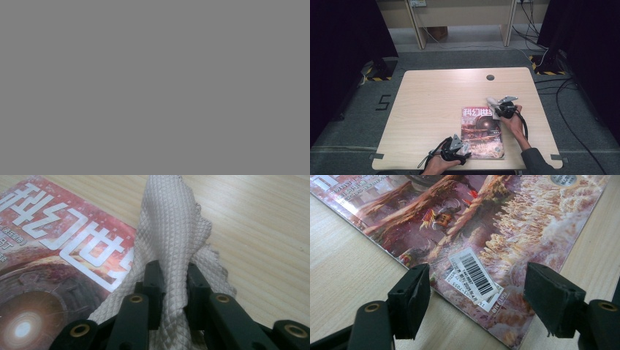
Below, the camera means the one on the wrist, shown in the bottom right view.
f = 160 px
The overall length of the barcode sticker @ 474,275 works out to 4.0 cm.
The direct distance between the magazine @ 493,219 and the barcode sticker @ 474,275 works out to 5.6 cm.
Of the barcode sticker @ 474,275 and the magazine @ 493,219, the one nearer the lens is the barcode sticker.
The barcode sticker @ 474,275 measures 2.0 cm across.
